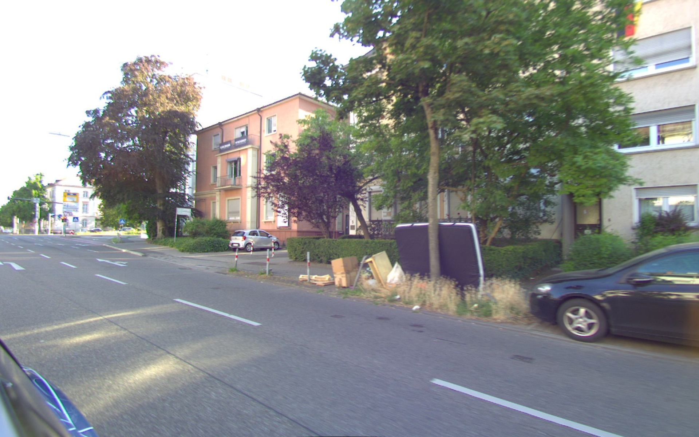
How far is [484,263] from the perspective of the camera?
304 inches

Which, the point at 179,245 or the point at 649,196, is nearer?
the point at 649,196

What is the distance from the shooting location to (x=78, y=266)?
15048 mm

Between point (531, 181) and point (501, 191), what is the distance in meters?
1.46

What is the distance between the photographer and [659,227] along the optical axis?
11757 millimetres

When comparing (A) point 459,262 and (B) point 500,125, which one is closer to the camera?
(B) point 500,125

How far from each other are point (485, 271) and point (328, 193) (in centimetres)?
747

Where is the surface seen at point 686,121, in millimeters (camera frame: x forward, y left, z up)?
(12857, -12108, 3311)

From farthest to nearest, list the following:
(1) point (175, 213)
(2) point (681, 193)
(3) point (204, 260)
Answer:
(1) point (175, 213) → (3) point (204, 260) → (2) point (681, 193)

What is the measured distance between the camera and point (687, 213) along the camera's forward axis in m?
11.8

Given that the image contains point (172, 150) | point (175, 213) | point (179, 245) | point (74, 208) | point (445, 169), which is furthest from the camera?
point (74, 208)

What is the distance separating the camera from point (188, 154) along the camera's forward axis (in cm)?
3947

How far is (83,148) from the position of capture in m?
27.8

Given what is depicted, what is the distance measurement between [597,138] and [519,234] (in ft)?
19.1

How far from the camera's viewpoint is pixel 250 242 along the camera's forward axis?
2415 cm

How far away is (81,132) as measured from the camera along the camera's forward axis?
33.7 meters

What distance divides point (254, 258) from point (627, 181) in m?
17.1

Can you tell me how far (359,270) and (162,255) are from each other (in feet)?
56.9

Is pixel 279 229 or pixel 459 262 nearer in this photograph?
pixel 459 262

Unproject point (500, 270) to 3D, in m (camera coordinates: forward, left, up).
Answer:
(10.03, -4.33, -1.43)

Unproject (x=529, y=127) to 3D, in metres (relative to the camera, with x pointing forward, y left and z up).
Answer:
(8.74, -4.47, 2.09)

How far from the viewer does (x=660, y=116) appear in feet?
43.7

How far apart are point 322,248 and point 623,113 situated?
33.4 ft
